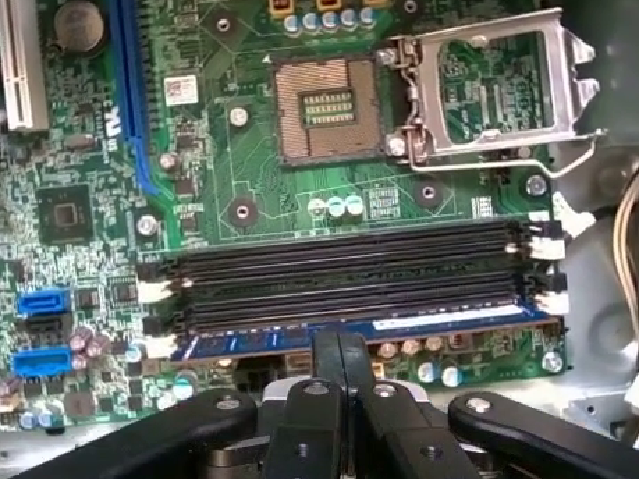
To grasp the empty processor socket, the gripper must open about 39mm.
From the viewpoint of this photo, the ram is 194mm away.
The distance between the lens and the empty processor socket is 220mm.
